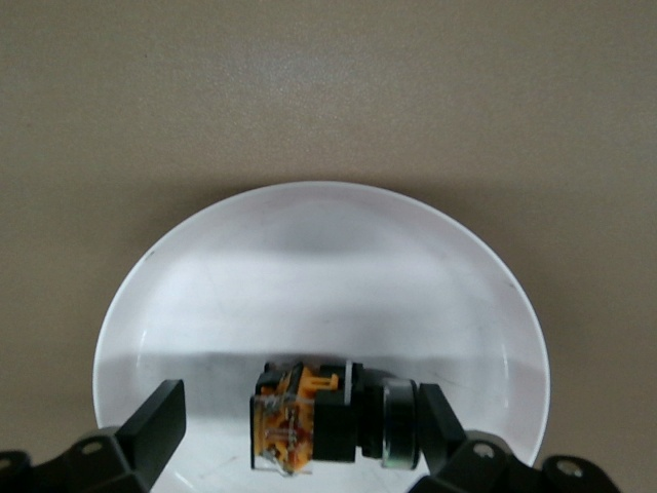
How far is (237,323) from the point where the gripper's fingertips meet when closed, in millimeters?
42

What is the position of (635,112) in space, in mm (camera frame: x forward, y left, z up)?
(153, -119, 53)

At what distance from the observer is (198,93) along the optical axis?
15.3 cm

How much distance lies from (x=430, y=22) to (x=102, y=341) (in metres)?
0.174

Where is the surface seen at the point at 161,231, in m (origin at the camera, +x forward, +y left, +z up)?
(0.165, 0.071, 0.007)

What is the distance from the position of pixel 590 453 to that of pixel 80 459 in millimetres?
212

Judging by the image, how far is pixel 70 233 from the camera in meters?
0.166

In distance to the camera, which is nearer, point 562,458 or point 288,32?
point 562,458

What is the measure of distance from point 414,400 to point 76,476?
0.111m

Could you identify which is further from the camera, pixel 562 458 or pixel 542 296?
pixel 542 296

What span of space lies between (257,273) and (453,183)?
89 millimetres

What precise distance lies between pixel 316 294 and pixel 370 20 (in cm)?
10.9

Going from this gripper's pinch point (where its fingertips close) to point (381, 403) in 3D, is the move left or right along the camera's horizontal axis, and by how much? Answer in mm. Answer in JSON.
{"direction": "right", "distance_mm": 31}

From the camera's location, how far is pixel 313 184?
14.0cm

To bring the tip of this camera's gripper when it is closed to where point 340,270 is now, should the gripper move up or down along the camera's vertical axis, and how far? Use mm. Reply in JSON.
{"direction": "up", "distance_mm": 50}

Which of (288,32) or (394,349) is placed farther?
(394,349)

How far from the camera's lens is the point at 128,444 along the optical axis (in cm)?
11.3

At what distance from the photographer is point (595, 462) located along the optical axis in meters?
0.189

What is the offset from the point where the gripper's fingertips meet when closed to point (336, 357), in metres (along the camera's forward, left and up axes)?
(0.015, -0.013, 0.010)

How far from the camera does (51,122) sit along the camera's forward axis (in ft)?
0.510

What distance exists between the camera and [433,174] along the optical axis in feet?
0.523

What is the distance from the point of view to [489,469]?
9.8 cm

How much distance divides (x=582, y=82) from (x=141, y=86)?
0.170 meters

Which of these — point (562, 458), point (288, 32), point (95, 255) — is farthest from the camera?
point (95, 255)

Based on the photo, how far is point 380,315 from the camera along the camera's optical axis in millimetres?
173

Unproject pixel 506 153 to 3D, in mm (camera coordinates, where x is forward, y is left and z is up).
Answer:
(157, -70, 38)

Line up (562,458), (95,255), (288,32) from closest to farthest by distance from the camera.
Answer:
(562,458) < (288,32) < (95,255)
